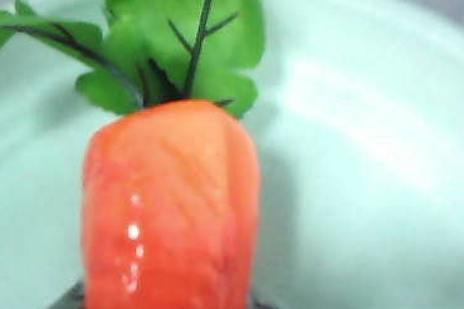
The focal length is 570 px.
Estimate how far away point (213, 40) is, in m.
0.140
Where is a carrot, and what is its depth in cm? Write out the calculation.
Position in the image: (170, 176)
Endpoints: (86, 292), (247, 294)
Apparent size = √((247 - 86)² + (294 - 292)²) = 161 px
Real size ≈ 3.1 cm
Distance from the camera = focal length × real size / apparent size = 570 × 3.1 / 161 = 11.0 cm
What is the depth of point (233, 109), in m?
0.144
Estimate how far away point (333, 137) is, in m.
0.154
